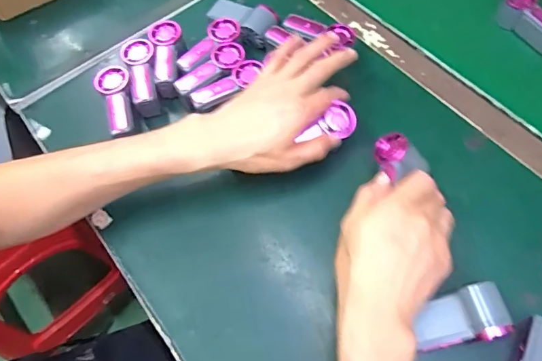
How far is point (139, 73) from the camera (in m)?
0.541
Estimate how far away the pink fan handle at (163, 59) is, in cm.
56.7
